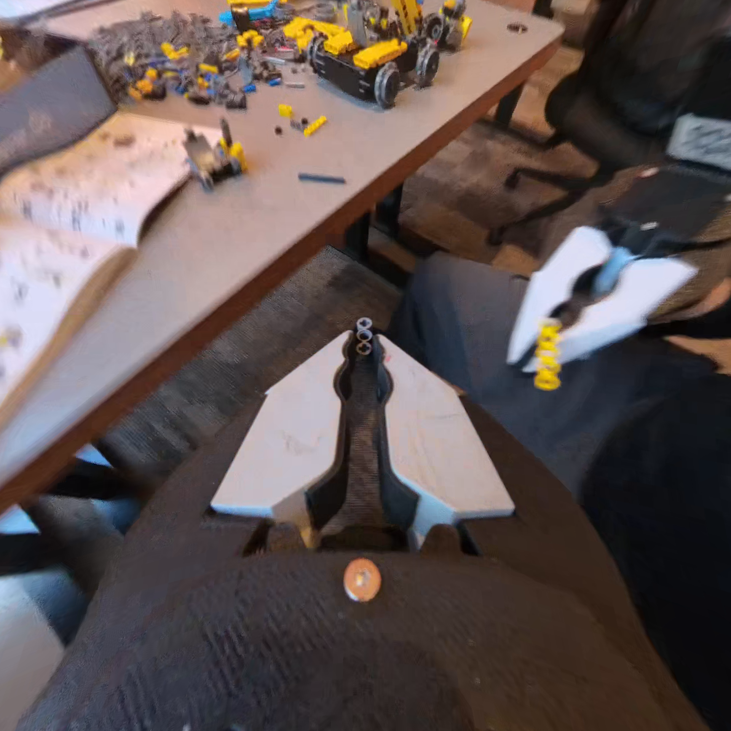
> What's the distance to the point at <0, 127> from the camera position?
Around 257mm.
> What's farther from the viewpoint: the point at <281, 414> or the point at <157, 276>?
The point at <157, 276>.
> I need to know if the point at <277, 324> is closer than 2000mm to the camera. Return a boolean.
True
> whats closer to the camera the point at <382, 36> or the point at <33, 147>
The point at <33, 147>.
